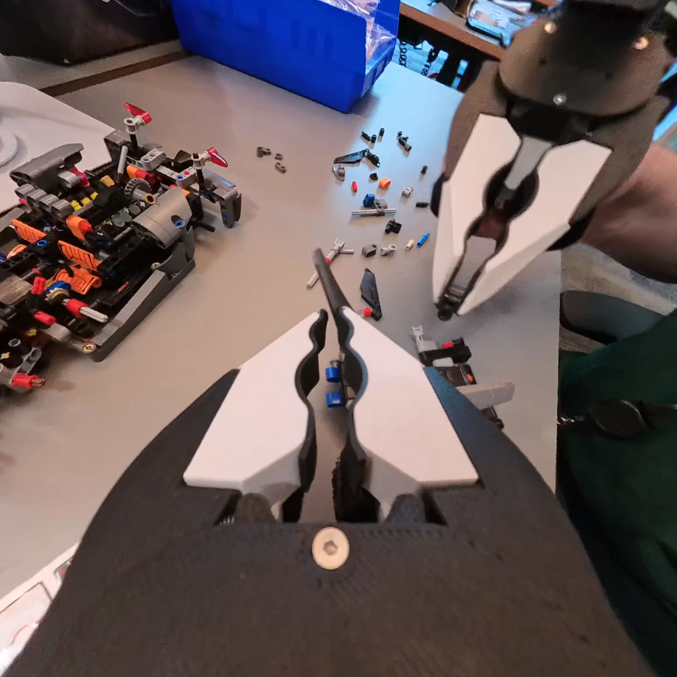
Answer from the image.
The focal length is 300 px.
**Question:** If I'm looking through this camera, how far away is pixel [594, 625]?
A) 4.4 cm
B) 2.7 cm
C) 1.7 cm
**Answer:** A

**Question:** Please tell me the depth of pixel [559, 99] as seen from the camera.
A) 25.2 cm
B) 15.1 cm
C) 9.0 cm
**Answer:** B

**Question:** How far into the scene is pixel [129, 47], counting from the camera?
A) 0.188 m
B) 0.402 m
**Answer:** B

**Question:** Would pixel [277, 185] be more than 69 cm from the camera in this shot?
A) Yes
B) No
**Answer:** B

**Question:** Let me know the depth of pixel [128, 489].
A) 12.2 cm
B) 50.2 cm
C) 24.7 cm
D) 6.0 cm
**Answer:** D

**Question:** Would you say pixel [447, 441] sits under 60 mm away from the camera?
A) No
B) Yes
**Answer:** A

